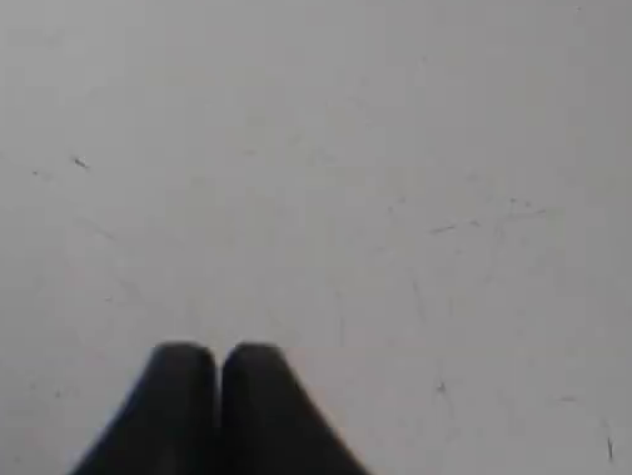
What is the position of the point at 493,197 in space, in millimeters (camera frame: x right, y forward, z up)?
(60, 391, 14)

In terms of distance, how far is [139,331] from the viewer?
36.4cm

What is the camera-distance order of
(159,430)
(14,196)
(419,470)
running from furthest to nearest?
1. (14,196)
2. (419,470)
3. (159,430)

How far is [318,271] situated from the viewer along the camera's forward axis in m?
0.376

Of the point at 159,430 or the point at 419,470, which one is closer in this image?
the point at 159,430

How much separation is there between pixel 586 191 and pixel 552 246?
25mm

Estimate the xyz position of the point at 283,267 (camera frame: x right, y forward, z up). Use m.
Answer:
(-0.011, 0.376, -0.010)

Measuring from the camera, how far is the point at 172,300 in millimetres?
369

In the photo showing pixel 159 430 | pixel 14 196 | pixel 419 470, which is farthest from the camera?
pixel 14 196

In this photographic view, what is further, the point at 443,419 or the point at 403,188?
the point at 403,188

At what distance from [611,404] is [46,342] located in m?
0.175

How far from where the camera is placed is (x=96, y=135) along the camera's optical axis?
0.396 metres

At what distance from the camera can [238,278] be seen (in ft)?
1.225

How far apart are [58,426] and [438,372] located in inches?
4.67

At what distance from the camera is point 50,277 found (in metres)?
0.372

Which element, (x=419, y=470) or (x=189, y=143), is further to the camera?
(x=189, y=143)

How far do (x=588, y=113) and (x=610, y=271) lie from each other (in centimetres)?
6.1

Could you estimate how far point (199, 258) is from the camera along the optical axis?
376 mm

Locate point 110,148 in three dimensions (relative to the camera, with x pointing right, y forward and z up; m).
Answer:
(-0.072, 0.395, 0.031)

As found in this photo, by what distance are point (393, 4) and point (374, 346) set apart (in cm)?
13.8

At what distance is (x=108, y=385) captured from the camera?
35.6cm

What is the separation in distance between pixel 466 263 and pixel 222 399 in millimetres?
282

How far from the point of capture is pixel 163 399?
102 mm
